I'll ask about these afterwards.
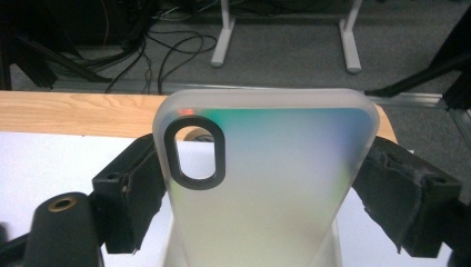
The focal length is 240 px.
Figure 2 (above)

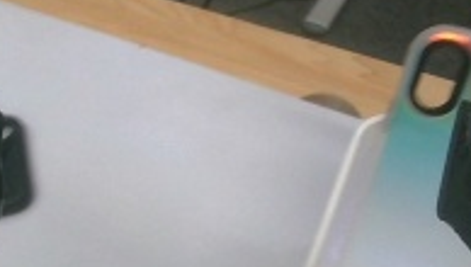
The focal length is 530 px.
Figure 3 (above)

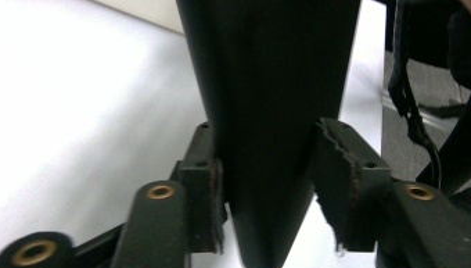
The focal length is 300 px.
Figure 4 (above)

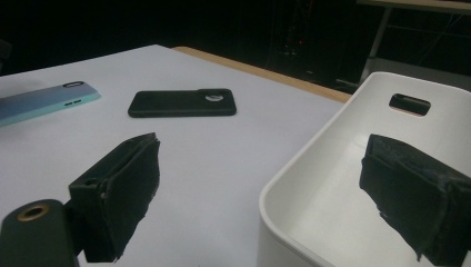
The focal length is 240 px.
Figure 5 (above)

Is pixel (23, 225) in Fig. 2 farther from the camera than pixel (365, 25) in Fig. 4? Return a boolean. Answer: false
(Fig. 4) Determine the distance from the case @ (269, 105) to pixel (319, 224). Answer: ~149 millimetres
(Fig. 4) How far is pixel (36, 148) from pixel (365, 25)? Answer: ~375 millimetres
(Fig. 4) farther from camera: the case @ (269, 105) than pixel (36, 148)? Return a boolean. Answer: false
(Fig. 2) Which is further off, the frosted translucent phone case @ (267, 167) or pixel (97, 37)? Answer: pixel (97, 37)
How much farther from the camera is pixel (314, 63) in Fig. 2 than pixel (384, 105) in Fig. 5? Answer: 1067 millimetres
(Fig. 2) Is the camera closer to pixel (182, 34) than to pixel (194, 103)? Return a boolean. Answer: false
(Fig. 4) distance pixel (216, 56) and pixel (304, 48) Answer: ~27 millimetres
